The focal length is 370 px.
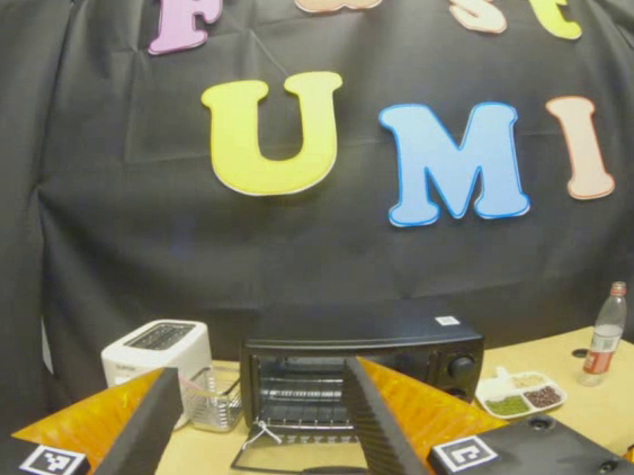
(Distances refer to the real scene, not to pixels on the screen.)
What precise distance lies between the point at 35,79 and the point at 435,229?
1217mm

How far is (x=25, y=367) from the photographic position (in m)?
0.637

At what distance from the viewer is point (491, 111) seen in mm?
802

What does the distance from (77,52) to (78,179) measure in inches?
20.95

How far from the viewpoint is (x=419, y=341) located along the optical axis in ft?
1.569

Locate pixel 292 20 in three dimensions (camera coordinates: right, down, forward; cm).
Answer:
(-4.1, -68.7, 84.3)

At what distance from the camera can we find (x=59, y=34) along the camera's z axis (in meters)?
0.810

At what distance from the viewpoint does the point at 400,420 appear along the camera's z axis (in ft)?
0.331

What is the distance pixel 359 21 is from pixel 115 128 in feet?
2.504

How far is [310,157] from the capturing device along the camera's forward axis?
797mm

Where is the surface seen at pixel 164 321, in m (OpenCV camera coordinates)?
(-0.299, 0.200, 0.665)

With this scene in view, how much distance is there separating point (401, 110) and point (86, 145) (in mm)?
845

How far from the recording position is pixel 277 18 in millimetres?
847

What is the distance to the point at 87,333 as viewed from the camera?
829 mm

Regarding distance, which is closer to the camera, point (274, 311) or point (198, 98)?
point (274, 311)

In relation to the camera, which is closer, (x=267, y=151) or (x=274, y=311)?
(x=274, y=311)

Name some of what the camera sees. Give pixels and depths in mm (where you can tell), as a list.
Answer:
- white toaster (157,348): 522 mm
- black electric oven (363,344): 482 mm
- clear container (214,404)
